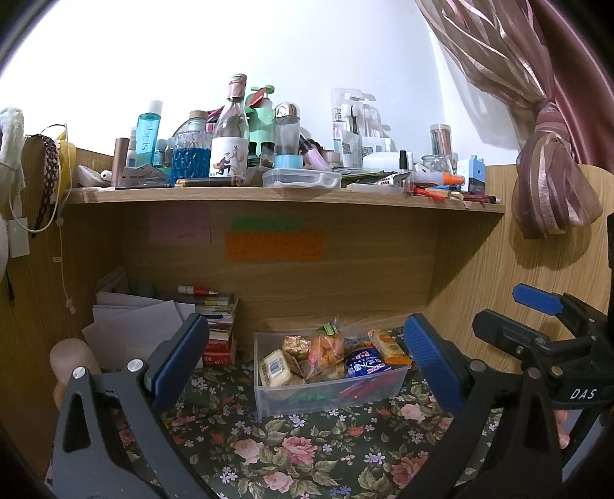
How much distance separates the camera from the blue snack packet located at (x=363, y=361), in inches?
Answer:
14.0 inches.
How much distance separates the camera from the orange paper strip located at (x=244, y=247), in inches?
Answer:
19.0 inches.
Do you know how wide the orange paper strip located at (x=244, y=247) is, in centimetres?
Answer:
5.9 centimetres.
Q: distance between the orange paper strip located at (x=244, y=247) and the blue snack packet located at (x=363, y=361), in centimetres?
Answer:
32.1 centimetres.
